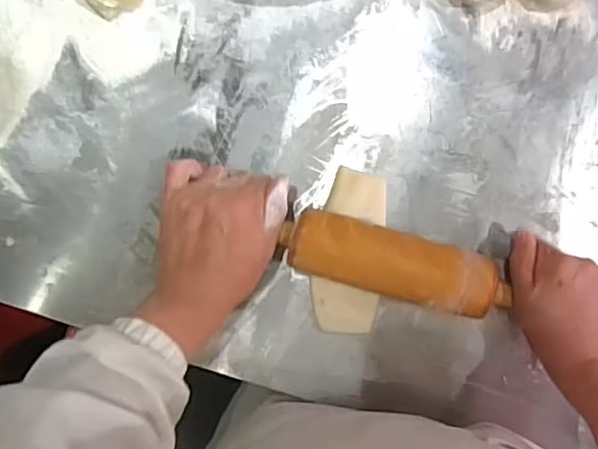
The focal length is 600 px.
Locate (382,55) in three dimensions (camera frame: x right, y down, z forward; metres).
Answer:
(0.074, -0.149, 0.515)

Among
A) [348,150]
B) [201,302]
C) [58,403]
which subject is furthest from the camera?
[348,150]

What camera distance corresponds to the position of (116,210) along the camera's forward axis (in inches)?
21.81

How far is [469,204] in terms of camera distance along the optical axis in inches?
20.26

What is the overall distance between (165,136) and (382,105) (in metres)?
0.191

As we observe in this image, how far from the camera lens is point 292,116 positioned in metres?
0.529

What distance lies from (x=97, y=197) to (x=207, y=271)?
0.154 m

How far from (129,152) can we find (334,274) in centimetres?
21.9

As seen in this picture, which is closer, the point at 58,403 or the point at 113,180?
the point at 58,403

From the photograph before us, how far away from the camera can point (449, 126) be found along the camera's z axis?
513 mm

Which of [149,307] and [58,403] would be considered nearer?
[58,403]

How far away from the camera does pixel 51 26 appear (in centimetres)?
54.6

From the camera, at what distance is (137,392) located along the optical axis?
0.405 m

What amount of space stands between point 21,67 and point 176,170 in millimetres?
172

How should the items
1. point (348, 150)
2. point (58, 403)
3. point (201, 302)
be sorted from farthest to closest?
point (348, 150) → point (201, 302) → point (58, 403)

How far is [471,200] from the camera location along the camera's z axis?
514mm

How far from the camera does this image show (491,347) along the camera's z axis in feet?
1.711

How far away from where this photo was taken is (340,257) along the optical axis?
1.518 ft

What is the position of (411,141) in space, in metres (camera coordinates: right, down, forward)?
(0.100, -0.074, 0.519)

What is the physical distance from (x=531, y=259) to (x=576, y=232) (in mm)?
76

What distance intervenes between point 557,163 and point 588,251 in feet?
0.274

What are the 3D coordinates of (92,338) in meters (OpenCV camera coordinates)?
(-0.128, 0.071, 0.411)

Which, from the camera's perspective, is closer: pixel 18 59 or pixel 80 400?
pixel 80 400
